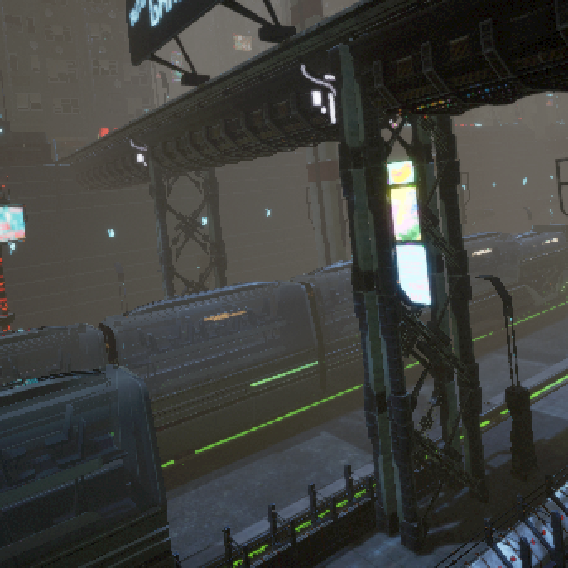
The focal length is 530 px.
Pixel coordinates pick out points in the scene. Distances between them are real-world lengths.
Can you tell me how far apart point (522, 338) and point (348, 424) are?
13.8 meters

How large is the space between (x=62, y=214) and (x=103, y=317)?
7.10 metres

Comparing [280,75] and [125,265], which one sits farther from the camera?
[125,265]

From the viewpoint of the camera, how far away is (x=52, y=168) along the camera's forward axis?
3285 centimetres

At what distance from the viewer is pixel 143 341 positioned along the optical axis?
2064 centimetres

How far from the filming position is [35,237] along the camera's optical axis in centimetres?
3306

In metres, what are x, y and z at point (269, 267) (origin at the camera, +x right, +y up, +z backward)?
(-1.09, 1.52, -42.04)

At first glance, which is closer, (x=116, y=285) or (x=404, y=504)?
(x=404, y=504)

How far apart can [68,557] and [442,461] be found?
27.5ft

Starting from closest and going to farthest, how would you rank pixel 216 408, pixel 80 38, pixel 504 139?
pixel 216 408
pixel 80 38
pixel 504 139

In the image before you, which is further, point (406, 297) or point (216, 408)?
point (216, 408)

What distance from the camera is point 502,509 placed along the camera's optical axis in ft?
47.1

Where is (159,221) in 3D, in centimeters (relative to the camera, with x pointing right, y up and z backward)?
(-543, 290, -2357)

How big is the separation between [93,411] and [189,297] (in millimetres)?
5263

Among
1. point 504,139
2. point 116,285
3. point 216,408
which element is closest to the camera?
point 216,408

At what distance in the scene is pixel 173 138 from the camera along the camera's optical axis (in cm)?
1967

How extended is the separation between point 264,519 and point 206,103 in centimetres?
1258

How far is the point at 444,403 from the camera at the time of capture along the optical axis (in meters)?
15.0

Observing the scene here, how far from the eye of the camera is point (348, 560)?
13397mm

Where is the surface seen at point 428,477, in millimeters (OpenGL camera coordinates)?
(4033, -5232, -15442)

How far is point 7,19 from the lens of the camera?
39080 mm

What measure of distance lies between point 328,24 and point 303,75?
2.01 m

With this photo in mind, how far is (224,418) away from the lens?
2086 centimetres
